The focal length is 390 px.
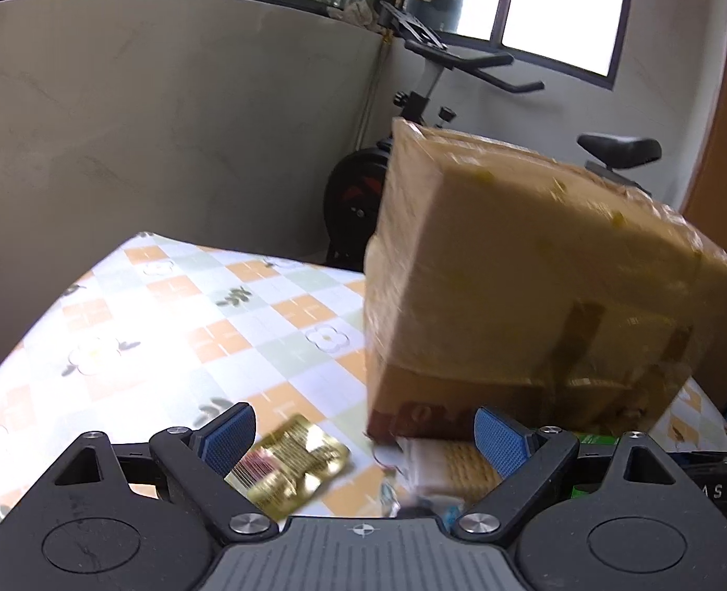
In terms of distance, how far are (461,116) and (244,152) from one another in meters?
0.789

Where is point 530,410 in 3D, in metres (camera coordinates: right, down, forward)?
(0.122, 0.084, 0.260)

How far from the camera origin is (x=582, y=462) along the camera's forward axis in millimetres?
83

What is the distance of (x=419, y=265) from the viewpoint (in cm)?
20.6

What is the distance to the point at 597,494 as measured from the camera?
59 mm

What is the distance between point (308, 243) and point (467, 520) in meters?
1.592

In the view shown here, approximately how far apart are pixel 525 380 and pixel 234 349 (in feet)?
0.832

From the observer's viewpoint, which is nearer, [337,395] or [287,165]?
[337,395]

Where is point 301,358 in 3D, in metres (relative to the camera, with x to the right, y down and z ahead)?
(-0.057, 0.058, 0.356)

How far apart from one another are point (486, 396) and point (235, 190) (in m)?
1.147

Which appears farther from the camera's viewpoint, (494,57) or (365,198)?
(365,198)

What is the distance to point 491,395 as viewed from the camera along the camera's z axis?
0.830 ft

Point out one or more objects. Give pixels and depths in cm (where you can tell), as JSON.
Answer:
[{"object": "exercise bike", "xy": [424, 121]}, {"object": "tall cardboard box", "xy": [529, 288], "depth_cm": 20.2}, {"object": "gold packet", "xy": [294, 465], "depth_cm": 25.0}, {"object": "tablecloth", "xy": [190, 329], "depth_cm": 36.0}, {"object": "pale cracker packet", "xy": [445, 470], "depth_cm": 24.8}]

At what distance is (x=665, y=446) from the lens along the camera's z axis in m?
0.316

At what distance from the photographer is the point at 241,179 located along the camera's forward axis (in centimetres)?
119.5

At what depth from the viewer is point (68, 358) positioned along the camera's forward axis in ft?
0.935

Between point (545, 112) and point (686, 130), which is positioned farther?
point (545, 112)

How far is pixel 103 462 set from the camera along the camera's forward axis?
70mm
